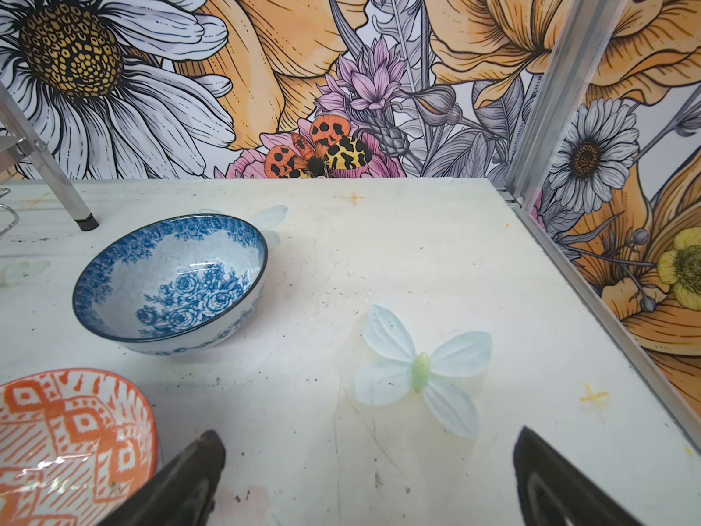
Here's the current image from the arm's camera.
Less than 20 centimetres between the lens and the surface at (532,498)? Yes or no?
Yes.
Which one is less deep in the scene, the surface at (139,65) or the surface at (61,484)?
The surface at (61,484).
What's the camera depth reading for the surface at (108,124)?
Approx. 39.9 centimetres.
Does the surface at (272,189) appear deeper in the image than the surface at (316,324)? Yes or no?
Yes.
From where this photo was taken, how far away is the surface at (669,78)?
Approx. 26.2 centimetres.
